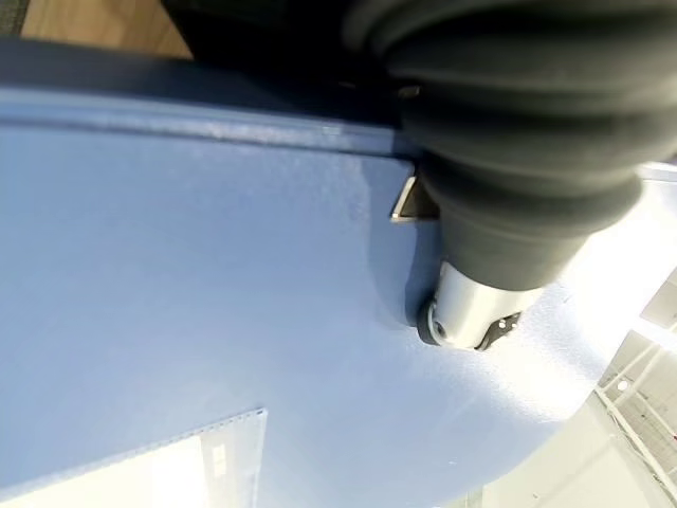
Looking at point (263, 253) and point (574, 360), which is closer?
point (263, 253)

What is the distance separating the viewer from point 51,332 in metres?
0.066

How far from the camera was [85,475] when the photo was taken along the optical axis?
3.39 inches

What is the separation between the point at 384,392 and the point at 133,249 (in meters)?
0.089

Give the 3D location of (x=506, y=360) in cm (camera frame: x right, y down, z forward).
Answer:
(6.5, 3.5, 13.2)

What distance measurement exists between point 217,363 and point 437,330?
0.198ft

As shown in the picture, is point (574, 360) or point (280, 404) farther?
point (574, 360)

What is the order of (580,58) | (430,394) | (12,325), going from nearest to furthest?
(580,58) → (12,325) → (430,394)

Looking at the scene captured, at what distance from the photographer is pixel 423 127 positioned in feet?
0.202

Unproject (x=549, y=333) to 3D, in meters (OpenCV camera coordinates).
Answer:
(0.082, 0.024, 0.132)

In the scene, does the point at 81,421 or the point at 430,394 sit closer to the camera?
the point at 81,421

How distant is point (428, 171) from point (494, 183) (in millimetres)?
15

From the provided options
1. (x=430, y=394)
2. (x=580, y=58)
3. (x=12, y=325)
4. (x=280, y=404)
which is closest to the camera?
(x=580, y=58)

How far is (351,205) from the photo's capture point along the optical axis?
72mm

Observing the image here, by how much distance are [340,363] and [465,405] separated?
75 millimetres

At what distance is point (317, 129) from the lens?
6.2 cm

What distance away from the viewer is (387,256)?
8.4 cm

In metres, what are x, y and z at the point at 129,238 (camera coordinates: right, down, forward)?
(-0.039, -0.006, 0.060)

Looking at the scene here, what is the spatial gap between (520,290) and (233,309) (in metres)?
0.066

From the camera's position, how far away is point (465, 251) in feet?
0.242

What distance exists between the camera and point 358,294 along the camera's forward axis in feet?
0.286

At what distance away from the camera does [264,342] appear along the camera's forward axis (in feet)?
0.280

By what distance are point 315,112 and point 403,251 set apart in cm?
3.9
